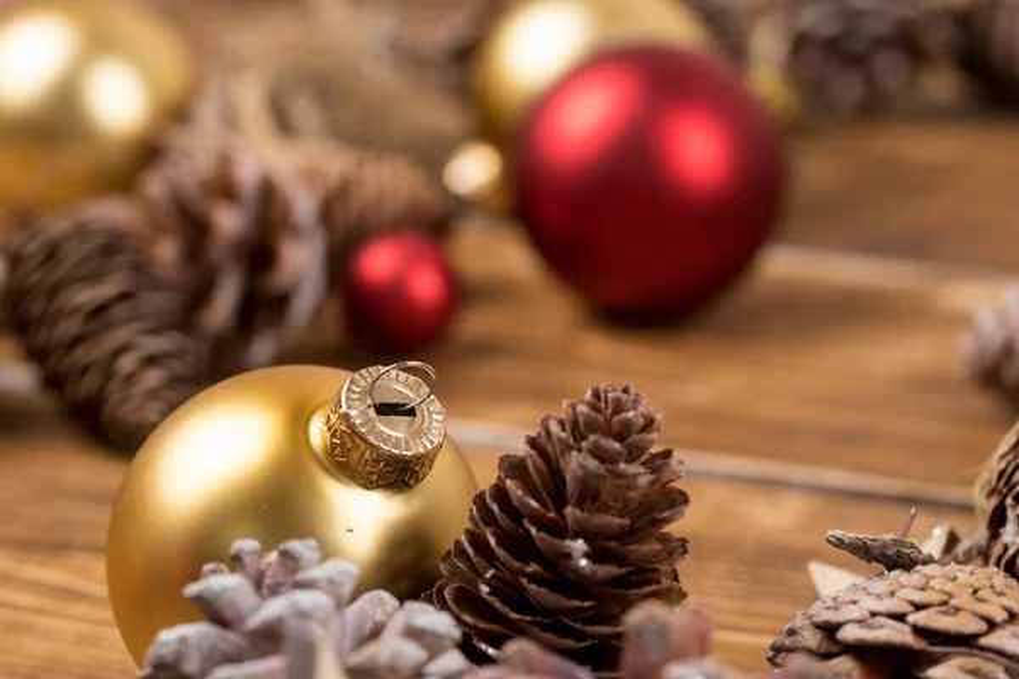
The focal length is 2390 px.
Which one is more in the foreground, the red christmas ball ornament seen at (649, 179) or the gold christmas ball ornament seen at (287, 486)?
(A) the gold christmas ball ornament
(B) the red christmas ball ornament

A

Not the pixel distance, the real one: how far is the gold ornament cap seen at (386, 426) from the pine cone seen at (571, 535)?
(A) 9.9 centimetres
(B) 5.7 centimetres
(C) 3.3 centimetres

C

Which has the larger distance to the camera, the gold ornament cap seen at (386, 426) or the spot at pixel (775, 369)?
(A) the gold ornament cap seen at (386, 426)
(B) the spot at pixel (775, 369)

B

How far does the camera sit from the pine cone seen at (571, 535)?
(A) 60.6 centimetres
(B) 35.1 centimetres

B

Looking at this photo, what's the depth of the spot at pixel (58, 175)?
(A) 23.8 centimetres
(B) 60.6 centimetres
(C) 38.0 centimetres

B

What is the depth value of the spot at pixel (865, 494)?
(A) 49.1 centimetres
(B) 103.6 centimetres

A

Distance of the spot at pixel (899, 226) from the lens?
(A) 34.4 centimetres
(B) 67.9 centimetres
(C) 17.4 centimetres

B

